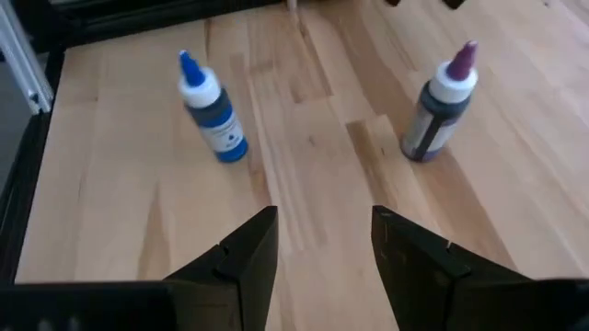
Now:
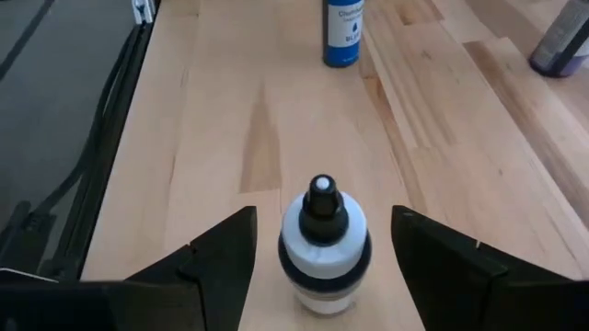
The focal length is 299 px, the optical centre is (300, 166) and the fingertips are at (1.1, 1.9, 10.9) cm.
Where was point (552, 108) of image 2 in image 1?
[411, 194]
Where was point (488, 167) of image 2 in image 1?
[350, 268]
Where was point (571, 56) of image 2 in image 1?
[425, 151]
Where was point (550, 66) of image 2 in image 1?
[413, 155]
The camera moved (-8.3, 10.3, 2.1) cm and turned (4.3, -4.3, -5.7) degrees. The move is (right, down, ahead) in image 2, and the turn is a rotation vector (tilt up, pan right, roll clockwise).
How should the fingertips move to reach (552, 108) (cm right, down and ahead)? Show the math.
Same point in image 1: (411, 194)
Lens distortion: small
Without the rotation = (411, 194) rotated by (-4.3, 4.3, 5.7) degrees = (434, 231)
Disparity in y = 231 − 108 = 123 px
Pixels from centre = 231 − 166 = 65 px
Depth = (focal length × move down − pixels from centre × move ahead) / disparity = (299 × 10.3 − 65 × 2.1) / 123 = (3079.7 − 136.5) / 123 = 2943.2 / 123 = 23.9 cm
Right of the camera ≈ 20.4 cm
Down from the camera ≈ -4.7 cm
Offset = (right, down, depth) − fingertips = (20.4, -4.7, 23.9) − (1.1, 1.9, 10.9) = (19.3, -6.6, 13.0) cm
Between the fingers? no
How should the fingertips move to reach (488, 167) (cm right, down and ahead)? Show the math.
Same point in image 1: (350, 268)
Lens distortion: small
Without the rotation = (350, 268) rotated by (-4.3, 4.3, 5.7) degrees = (363, 301)
Disparity in y = 301 − 167 = 134 px
Pixels from centre = 301 − 166 = 135 px
Depth = (focal length × move down − pixels from centre × move ahead) / disparity = (299 × 10.3 − 135 × 2.1) / 134 = (3079.7 − 283.5) / 134 = 2796.2 / 134 = 20.9 cm
Right of the camera ≈ 13.3 cm
Down from the camera ≈ 0.1 cm
Offset = (right, down, depth) − fingertips = (13.3, 0.1, 20.9) − (1.1, 1.9, 10.9) = (12.2, -1.8, 10.0) cm
Between the fingers? no
